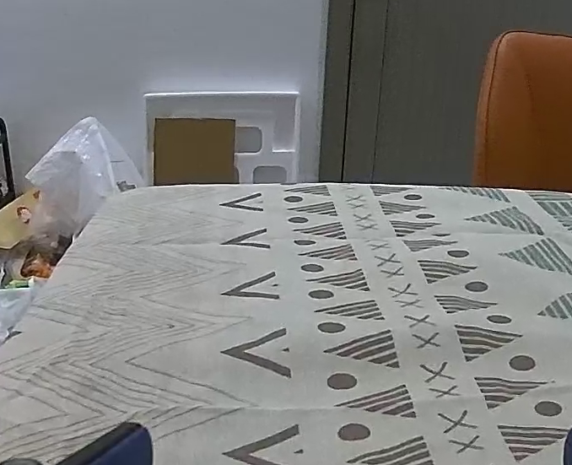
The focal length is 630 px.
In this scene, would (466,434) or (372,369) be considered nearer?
(466,434)

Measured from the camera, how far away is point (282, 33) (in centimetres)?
174.5

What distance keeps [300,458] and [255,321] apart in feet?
0.409

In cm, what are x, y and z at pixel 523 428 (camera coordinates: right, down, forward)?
(13.8, 11.5, 33.7)

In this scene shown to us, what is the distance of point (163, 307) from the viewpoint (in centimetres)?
45.2

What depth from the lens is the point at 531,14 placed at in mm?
1704

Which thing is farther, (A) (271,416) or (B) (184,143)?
(B) (184,143)

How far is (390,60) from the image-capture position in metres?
1.774

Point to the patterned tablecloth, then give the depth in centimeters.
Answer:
(335, 324), 42.5 centimeters

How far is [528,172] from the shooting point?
2.791ft

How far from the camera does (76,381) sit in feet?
1.215

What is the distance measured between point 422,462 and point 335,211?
1.065 ft

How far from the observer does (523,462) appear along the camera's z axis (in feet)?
1.024

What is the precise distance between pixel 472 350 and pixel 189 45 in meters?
1.543

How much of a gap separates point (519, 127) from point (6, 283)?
148.2 cm

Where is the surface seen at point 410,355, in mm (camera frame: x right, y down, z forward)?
(81, 80, 400)

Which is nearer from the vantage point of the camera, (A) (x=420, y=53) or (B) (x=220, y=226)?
(B) (x=220, y=226)

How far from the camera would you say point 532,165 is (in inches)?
33.71
